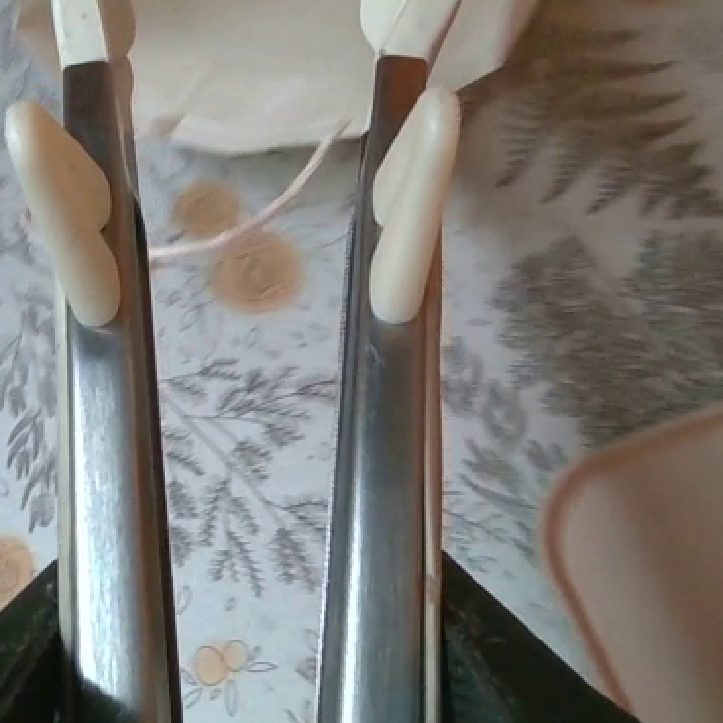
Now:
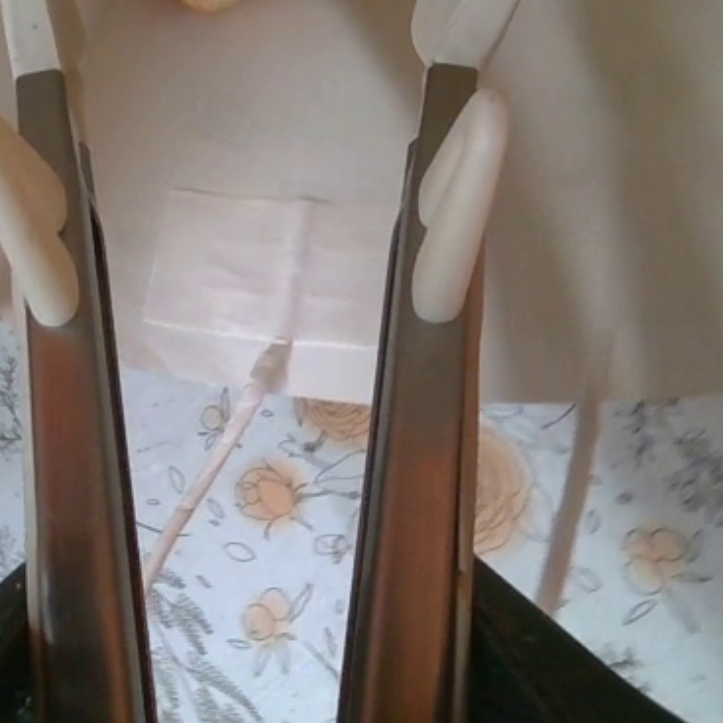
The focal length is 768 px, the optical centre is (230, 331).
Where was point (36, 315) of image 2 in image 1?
moved
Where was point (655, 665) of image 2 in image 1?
hidden
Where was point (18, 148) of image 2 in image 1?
moved
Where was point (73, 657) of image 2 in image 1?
on the gripper
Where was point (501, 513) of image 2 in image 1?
[280, 292]
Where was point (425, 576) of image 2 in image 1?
on the gripper
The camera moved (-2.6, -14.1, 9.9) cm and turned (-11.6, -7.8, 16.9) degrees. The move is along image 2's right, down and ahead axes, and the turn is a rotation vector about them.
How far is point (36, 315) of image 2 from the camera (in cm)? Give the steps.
In image 1: it moved, so can't triangulate
Estimated depth ≈ 8.1 cm
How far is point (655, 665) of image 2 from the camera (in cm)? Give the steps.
In image 1: hidden, so can't triangulate
Estimated depth ≈ 18.9 cm
